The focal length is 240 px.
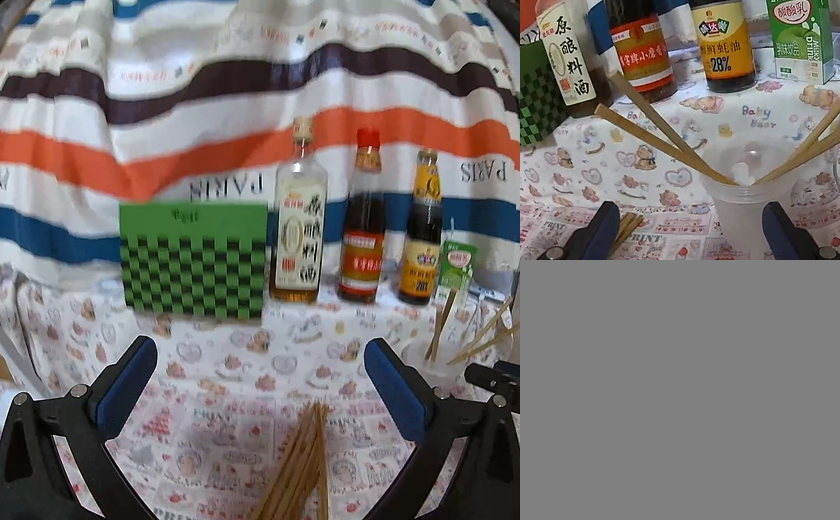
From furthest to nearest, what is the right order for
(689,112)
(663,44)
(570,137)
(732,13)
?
(570,137)
(663,44)
(689,112)
(732,13)

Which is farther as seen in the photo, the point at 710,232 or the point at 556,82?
the point at 556,82

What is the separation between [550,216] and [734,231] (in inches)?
12.93

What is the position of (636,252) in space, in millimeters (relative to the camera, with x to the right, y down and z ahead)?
(-56, 151, 267)

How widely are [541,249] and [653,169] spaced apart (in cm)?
22.9

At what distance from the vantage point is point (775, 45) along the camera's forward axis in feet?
0.836

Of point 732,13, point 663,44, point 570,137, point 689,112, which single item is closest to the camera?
point 732,13

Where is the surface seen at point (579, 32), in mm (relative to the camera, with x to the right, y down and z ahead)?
(-133, -130, 277)

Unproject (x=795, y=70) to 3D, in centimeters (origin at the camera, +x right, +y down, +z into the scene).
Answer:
(13.1, -7.0, 24.5)

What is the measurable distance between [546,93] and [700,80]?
0.224 metres

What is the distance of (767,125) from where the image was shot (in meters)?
0.249

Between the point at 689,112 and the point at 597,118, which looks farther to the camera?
the point at 597,118

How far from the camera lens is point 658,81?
0.287m

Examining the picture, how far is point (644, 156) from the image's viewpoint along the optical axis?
301 millimetres

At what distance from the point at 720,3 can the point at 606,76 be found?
195 mm

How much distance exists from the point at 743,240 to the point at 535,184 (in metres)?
0.359

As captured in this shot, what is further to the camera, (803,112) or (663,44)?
(663,44)

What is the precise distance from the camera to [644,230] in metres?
0.299

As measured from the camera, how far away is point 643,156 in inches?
11.88

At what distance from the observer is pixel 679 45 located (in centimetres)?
36.1

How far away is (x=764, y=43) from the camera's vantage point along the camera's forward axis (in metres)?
0.323

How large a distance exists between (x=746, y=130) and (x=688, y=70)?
5.70 inches

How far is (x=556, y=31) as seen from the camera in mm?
268
